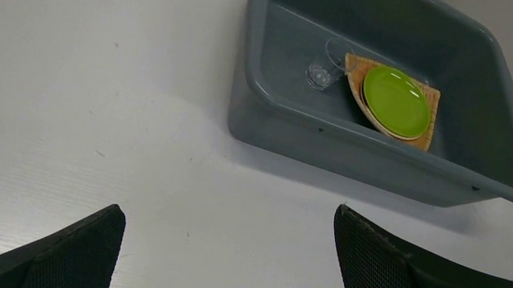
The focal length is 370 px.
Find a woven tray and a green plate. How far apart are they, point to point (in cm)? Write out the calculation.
Woven tray: at (365, 64), depth ≈ 67.5 cm
Green plate: at (396, 101), depth ≈ 67.4 cm
Offset across the image ≈ 8.9 cm
Depth offset = 67.5 − 67.4 = 0.1 cm
Distance = √(offset across the image² + depth offset²) = √(8.9² + 0.1²) = 8.9 cm
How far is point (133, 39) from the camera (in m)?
0.52
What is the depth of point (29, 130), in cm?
41.5
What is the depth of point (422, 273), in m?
0.08
